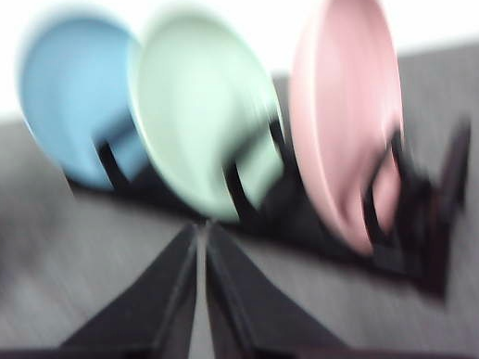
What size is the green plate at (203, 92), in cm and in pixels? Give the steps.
Actual size ≈ 18.5 cm
Edges: (149, 35), (264, 192)
Size in the image = √((264 − 149)² + (192 − 35)²) = 195 px
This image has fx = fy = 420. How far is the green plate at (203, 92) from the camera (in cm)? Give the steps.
Depth = focal length × actual size ÷ size in the image = 420 × 18.5 ÷ 195 = 39.8 cm
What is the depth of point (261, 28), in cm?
72.2
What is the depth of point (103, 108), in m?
0.519
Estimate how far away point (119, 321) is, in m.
0.067
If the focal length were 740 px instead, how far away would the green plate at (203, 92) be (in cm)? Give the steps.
Depth = focal length × actual size ÷ size in the image = 740 × 18.5 ÷ 195 = 70.2 cm
